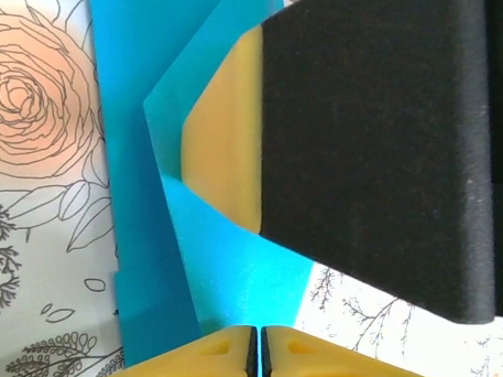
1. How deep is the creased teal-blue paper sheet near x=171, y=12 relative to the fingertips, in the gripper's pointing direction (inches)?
~2.8 inches.
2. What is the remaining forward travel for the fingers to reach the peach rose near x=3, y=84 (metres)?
~0.025 metres.
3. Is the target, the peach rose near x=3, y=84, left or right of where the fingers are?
Left.
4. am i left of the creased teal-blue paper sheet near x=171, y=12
No.
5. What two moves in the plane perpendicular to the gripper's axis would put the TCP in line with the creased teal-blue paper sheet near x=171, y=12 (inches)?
Left: 1.1 inches, up: 2.5 inches.
